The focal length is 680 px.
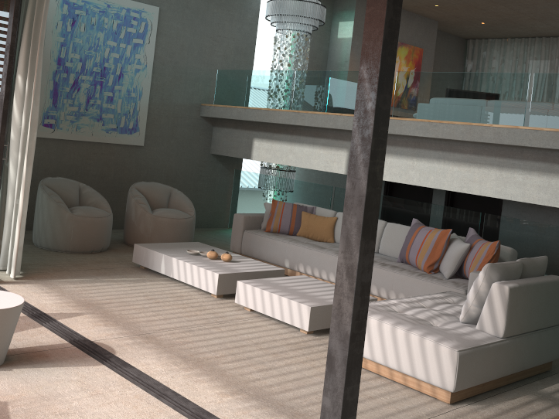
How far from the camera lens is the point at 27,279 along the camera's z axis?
20.9ft

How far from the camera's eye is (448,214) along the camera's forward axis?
849 centimetres

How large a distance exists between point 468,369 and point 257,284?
2.17m

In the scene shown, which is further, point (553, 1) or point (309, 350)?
point (553, 1)

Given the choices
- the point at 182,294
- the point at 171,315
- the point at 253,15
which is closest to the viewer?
the point at 171,315

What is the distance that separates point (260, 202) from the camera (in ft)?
35.3

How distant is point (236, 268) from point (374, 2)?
4.06 metres

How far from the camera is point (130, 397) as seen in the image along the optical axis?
410cm

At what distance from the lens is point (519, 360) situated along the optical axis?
5.16 m

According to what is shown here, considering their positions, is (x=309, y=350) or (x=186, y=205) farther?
(x=186, y=205)

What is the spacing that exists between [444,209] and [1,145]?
522 cm

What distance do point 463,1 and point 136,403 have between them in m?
9.97

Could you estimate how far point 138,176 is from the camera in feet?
32.6

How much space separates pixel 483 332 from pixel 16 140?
4.41m

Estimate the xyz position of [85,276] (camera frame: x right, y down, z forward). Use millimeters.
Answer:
(-1926, 663, 6791)

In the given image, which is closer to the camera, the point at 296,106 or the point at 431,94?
the point at 431,94

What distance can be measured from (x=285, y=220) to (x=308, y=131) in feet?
5.03

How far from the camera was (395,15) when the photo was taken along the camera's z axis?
3228 millimetres

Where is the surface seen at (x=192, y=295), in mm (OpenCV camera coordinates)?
(-833, 813, 6589)

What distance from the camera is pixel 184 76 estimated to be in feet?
33.5

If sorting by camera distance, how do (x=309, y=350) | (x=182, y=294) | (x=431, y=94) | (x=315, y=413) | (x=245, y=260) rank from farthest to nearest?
(x=431, y=94) > (x=245, y=260) > (x=182, y=294) > (x=309, y=350) > (x=315, y=413)

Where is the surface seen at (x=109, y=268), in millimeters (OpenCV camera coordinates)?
(-1805, 626, 7269)

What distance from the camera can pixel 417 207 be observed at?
8.78 metres
